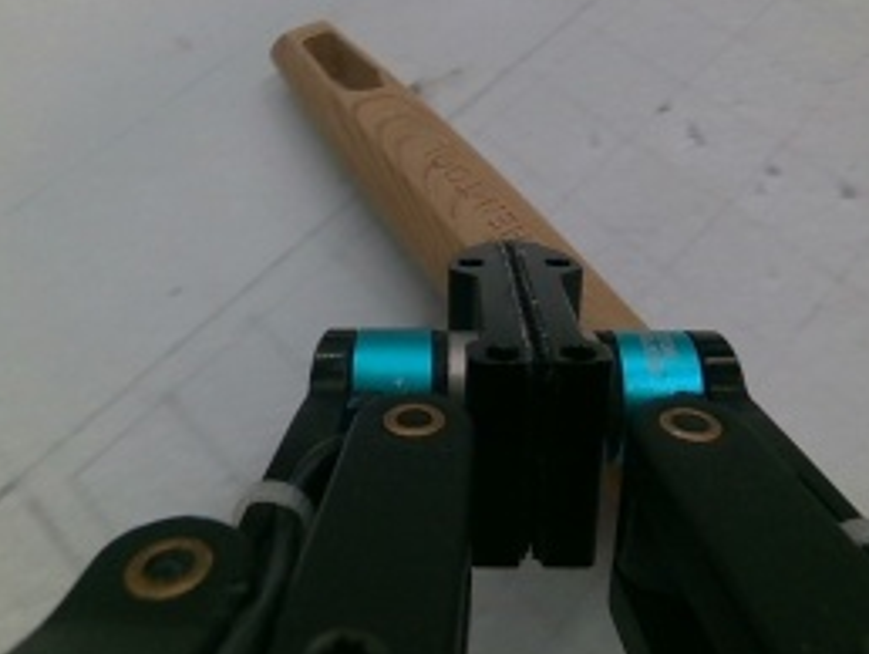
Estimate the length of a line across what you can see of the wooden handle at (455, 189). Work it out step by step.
Physical size: about 1.9 cm
Opposite edges: (405, 241), (483, 161)
Size in the image = sqrt((483 - 405)^2 + (241 - 161)^2) = 112 px
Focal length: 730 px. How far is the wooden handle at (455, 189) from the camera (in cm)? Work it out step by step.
Depth = focal length * physical size / size in the image = 730 * 1.9 / 112 = 12.4 cm
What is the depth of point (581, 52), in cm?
16.2
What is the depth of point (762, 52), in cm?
16.0
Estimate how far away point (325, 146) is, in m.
0.152
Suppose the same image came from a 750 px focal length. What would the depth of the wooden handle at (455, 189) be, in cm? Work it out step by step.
Depth = focal length * physical size / size in the image = 750 * 1.9 / 112 = 12.7 cm
